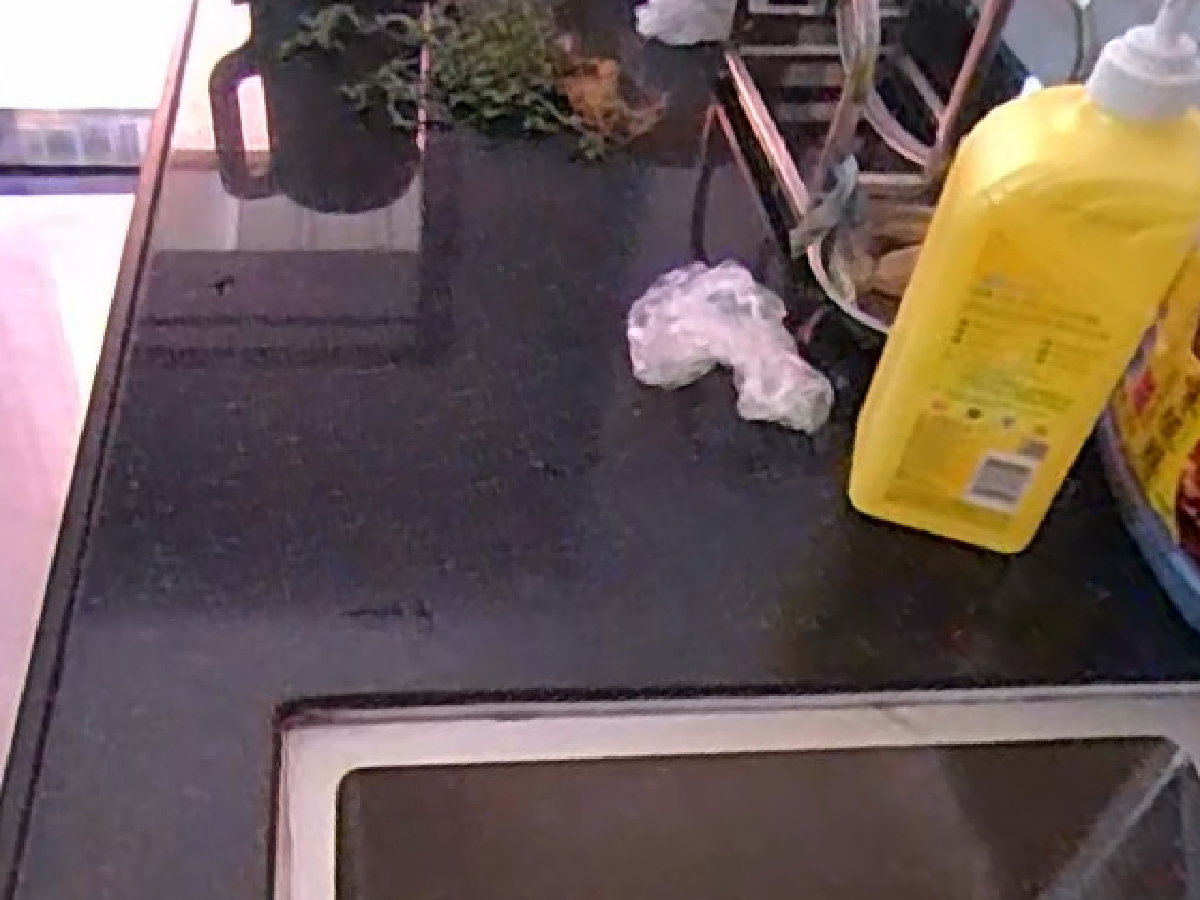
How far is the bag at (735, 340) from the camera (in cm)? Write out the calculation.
Edges: (626, 317), (833, 388)
Real size ≈ 11.6 cm
Apparent size = √((833 - 626)² + (388 - 317)²) = 219 px
Focal length ≈ 1210 px
Depth = focal length × real size / apparent size = 1210 × 11.6 / 219 = 64.1 cm
